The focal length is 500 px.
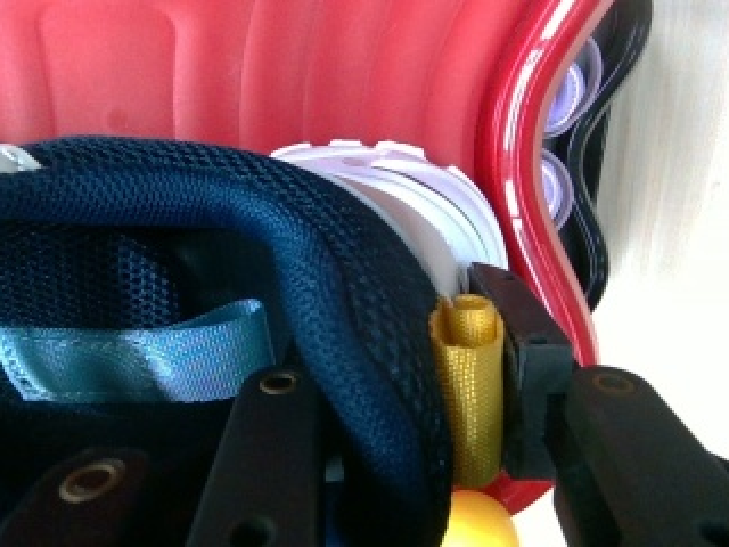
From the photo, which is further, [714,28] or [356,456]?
[714,28]

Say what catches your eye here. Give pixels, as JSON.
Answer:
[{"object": "navy mesh sneaker", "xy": [149, 240]}]

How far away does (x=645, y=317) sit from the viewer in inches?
16.62

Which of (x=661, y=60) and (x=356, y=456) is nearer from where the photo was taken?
(x=356, y=456)

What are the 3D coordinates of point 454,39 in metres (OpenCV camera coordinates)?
(0.027, -0.070, 0.147)

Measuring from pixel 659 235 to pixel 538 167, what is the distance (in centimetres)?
31.9

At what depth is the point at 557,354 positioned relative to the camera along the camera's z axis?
0.076m

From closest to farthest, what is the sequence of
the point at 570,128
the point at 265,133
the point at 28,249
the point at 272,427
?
the point at 272,427 → the point at 28,249 → the point at 265,133 → the point at 570,128

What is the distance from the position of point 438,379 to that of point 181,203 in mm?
54

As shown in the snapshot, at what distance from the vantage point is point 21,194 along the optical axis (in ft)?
0.274

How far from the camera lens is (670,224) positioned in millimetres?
400

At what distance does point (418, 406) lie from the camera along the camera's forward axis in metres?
0.071

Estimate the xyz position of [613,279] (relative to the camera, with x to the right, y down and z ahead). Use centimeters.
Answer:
(21.7, 0.5, 42.6)

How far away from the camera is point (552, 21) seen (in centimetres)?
13.5

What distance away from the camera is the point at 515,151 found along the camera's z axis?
0.481 feet

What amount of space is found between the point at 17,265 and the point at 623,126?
1.417 ft

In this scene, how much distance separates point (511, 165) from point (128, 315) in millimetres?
111

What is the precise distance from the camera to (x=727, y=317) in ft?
1.298
